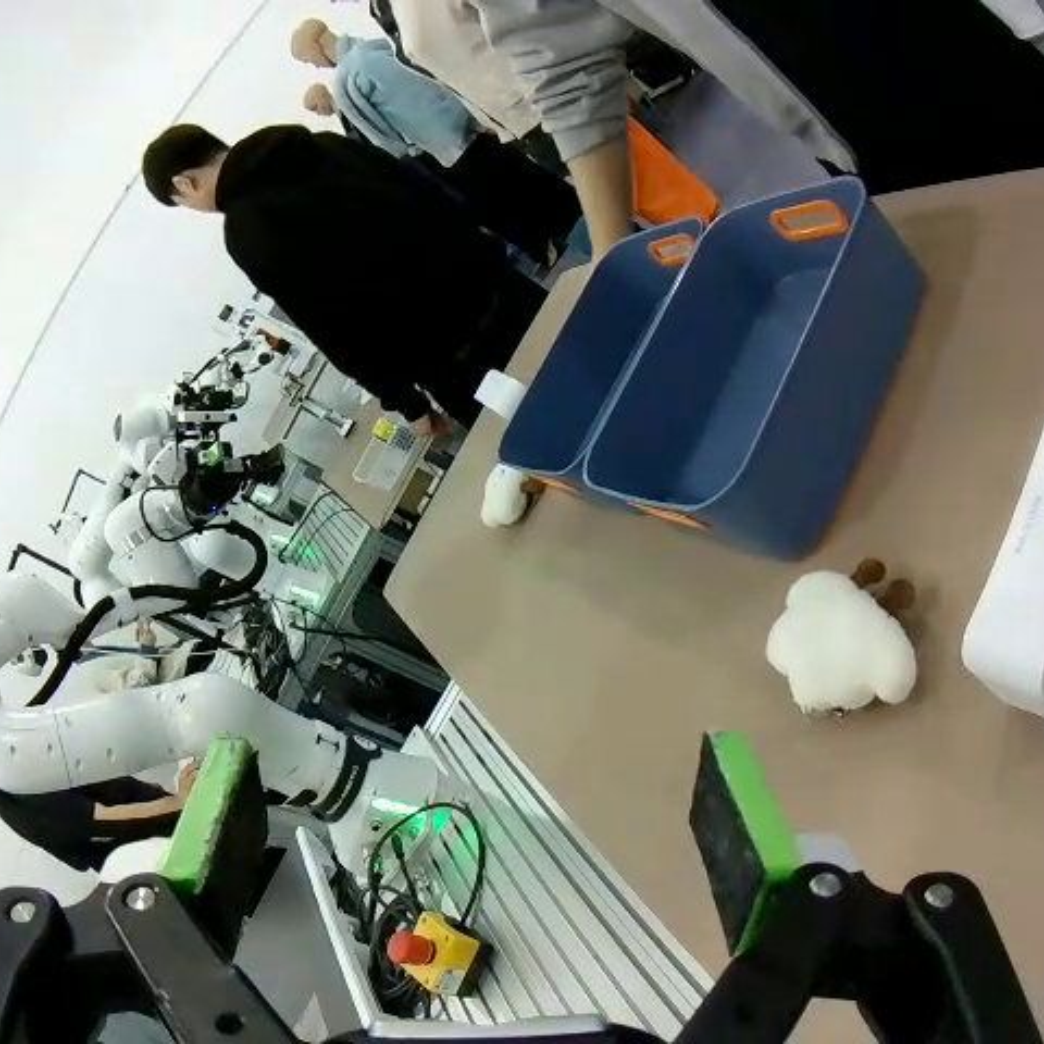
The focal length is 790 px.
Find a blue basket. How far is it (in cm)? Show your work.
Location: (562, 412)
Edges: (540, 476), (647, 233)
Apparent size = √((647 - 540)² + (476 - 233)²) = 266 px
Physical size ≈ 28.3 cm
Depth = focal length × physical size / apparent size = 790 × 28.3 / 266 = 84.0 cm
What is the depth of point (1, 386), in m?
4.02
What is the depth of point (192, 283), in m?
4.25
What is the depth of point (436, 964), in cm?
77.1
